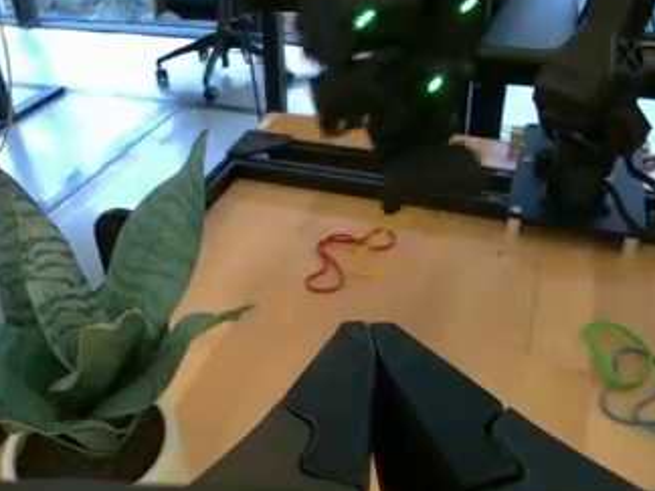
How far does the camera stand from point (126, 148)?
275.8 centimetres

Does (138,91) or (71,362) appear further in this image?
(138,91)

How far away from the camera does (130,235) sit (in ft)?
1.115

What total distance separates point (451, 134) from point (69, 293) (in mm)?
310

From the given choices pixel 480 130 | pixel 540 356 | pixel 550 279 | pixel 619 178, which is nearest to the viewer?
pixel 540 356

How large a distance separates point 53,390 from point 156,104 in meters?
3.006

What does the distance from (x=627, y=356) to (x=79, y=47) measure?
392.7 centimetres

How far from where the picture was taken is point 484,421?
0.236ft

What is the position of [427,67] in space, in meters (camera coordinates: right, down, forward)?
(0.070, -0.125, 0.464)

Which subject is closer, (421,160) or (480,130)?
(421,160)

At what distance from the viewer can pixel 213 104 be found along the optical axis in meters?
3.107

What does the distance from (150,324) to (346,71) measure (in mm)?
230

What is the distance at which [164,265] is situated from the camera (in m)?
0.334

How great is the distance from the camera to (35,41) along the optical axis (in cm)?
393.9

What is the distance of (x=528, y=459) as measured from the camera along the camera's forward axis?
0.210 ft

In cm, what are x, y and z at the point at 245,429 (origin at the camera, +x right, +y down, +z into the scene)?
(-5.8, 13.0, 46.1)

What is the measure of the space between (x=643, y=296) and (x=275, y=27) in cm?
201.7

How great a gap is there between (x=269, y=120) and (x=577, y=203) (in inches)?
16.63

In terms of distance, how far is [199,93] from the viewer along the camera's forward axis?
3205mm

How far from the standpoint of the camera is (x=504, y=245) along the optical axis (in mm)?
641

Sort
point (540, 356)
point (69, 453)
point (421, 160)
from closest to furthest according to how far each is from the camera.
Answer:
point (69, 453)
point (421, 160)
point (540, 356)

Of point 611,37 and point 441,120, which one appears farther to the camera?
point 611,37

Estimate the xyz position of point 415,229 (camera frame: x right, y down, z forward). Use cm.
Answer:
(8.7, -1.6, 66.4)
